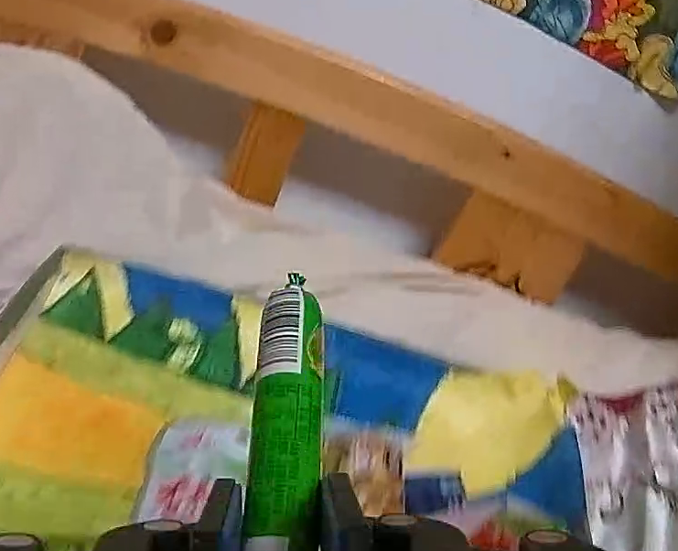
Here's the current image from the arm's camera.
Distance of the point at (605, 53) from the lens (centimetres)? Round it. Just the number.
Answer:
56
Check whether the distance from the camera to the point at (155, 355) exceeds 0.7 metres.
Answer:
No
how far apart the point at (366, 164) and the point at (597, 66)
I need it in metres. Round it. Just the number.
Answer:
0.23
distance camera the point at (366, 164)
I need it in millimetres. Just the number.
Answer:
557
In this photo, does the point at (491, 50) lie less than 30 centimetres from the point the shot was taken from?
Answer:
No
